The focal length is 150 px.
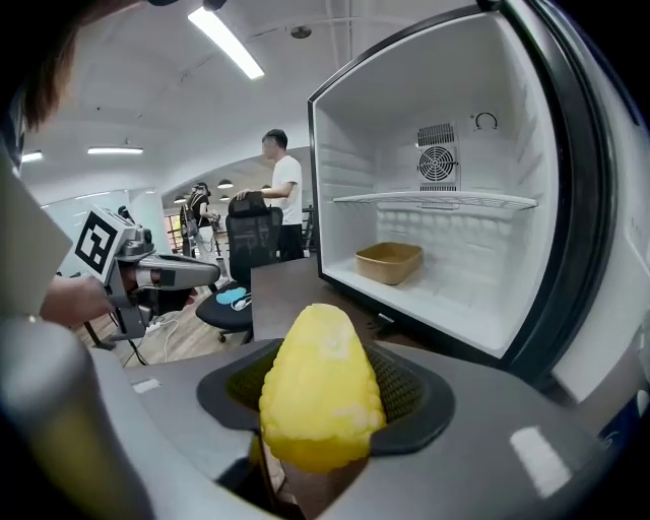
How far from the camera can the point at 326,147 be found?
0.304 m

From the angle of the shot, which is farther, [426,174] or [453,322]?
[426,174]

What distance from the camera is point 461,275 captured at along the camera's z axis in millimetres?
284

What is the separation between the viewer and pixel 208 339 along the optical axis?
43.53 inches

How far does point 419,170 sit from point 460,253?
22.1 centimetres

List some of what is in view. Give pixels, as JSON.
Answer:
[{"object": "yellow cob", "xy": [319, 349]}]

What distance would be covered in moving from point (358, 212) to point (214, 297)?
1094 mm

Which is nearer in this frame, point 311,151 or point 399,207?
point 311,151

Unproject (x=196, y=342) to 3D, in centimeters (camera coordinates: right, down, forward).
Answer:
(-116.5, 74.4, 105.4)

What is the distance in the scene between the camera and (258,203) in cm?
102.2

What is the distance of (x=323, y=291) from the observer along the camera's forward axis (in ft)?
1.298

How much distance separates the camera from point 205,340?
3.576ft

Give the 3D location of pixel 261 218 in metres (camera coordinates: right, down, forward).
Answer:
(-0.466, -0.312, 1.065)

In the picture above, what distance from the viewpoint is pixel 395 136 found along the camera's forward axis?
32.4 centimetres

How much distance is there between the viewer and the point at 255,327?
0.281 m

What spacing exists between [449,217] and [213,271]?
1.512ft

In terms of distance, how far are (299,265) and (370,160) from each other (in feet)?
1.441

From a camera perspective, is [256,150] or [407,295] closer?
[407,295]
